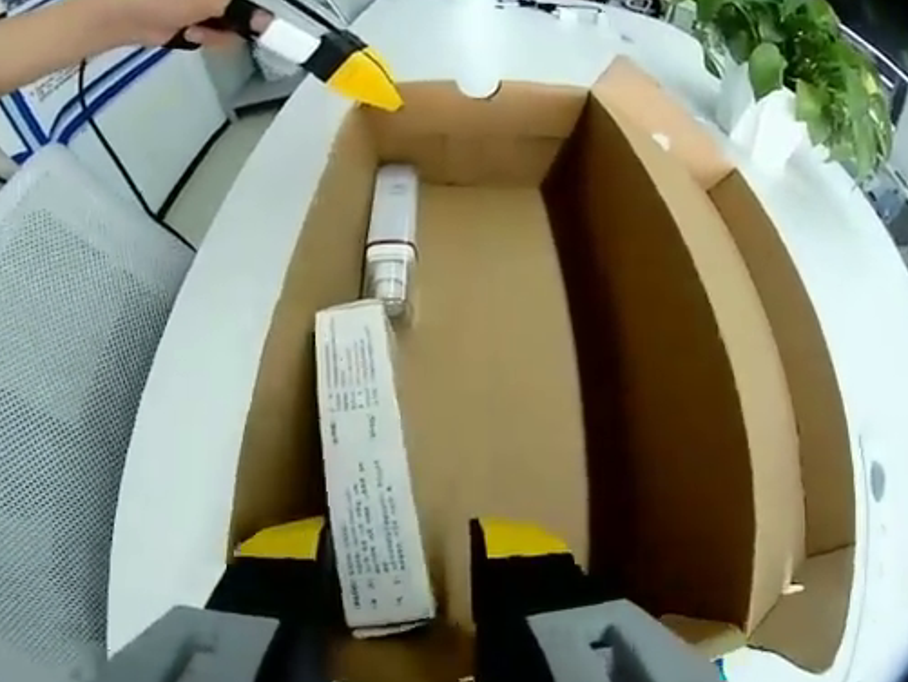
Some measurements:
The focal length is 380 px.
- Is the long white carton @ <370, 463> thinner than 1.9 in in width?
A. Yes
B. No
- A. Yes
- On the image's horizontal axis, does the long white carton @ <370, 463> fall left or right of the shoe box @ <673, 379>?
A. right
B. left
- B. left
